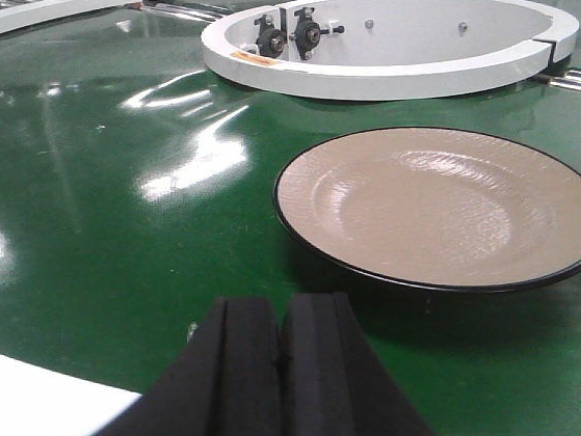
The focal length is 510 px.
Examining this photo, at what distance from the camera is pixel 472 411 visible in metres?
0.264

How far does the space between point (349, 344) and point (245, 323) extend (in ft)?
0.072

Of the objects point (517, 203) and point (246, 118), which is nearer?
point (517, 203)

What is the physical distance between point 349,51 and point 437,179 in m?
0.832

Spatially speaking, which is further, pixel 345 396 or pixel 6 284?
pixel 6 284

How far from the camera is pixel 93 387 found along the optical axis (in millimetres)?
279

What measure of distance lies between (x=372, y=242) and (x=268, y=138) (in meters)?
0.251

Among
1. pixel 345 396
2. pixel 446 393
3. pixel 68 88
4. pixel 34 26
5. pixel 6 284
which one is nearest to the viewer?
pixel 345 396

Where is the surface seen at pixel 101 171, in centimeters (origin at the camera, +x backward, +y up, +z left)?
(-50.8, 4.6, 18.8)

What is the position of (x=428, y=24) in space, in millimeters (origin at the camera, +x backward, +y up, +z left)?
(-1129, 426, -303)

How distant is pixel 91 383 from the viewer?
0.281m

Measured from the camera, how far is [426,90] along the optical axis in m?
0.634

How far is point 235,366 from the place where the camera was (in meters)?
0.093

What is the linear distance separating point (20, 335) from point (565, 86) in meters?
0.675

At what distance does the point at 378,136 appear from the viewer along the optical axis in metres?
0.451

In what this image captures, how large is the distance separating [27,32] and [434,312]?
1.095 meters

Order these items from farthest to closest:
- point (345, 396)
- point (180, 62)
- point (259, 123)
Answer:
point (180, 62)
point (259, 123)
point (345, 396)

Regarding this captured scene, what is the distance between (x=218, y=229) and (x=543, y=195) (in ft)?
0.790

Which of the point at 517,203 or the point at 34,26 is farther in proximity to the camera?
the point at 34,26

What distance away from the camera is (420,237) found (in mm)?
351

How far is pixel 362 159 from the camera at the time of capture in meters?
0.434

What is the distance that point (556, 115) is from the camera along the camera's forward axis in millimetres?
591

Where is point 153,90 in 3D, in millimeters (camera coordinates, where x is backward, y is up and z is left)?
(-729, 183, 196)
